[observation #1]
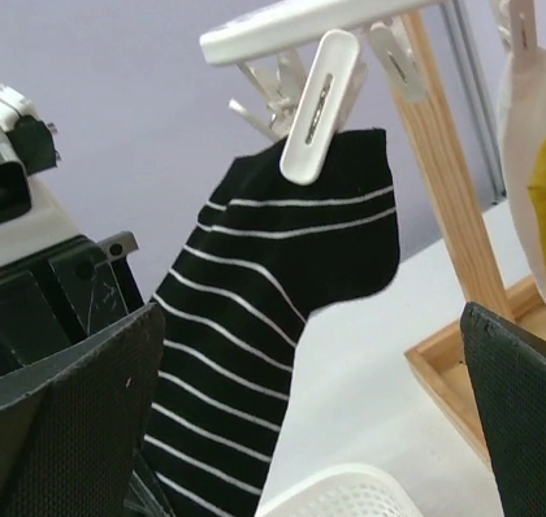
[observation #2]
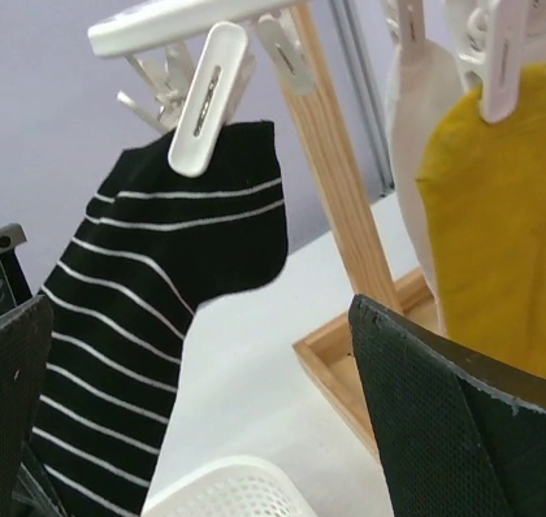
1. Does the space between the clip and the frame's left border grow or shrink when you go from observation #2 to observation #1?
grow
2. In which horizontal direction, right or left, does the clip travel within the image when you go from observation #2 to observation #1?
right
